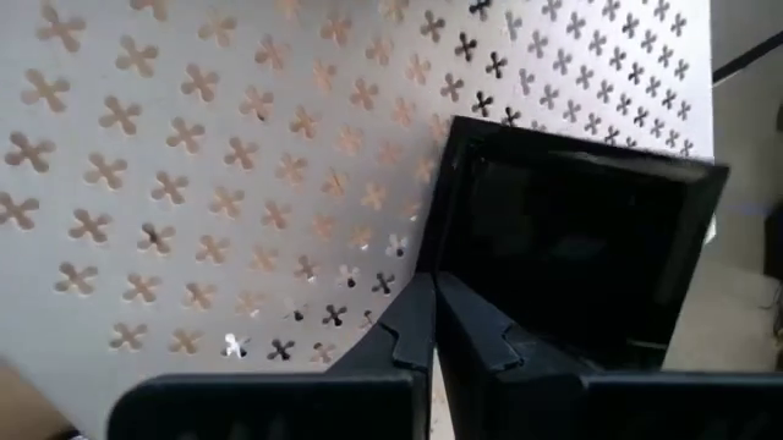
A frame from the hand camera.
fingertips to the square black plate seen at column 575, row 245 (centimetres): 4.1
